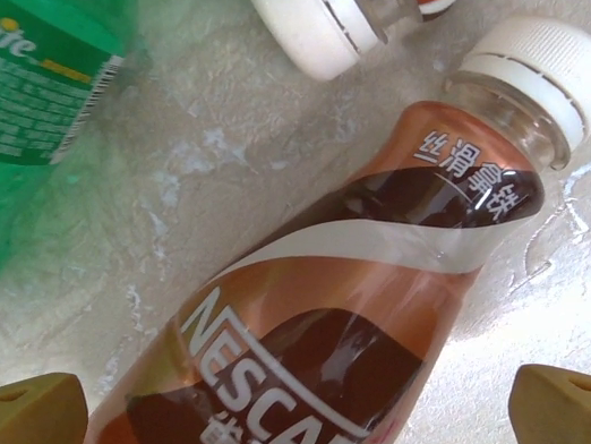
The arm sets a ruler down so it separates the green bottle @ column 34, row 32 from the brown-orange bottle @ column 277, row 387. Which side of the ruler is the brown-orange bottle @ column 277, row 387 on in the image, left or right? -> Right
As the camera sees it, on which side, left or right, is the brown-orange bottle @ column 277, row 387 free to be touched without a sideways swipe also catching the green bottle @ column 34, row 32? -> Right
